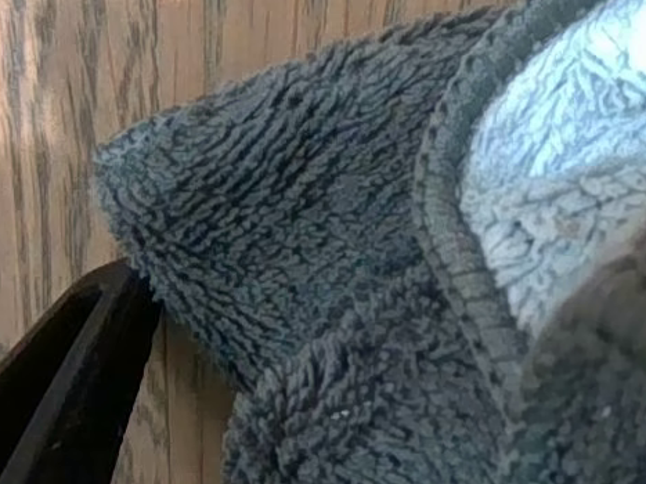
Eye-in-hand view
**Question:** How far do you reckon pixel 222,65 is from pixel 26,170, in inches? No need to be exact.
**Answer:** Straight line: 1 in.

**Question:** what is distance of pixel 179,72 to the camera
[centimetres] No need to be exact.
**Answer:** I'd say 11 cm.

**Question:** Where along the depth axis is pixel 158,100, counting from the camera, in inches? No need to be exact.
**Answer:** That's 4 in.

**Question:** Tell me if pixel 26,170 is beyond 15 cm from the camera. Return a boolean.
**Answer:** False

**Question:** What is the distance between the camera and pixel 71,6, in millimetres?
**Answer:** Maybe 105 mm.

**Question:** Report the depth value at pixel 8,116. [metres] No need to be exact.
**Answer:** About 0.11 m from the camera.

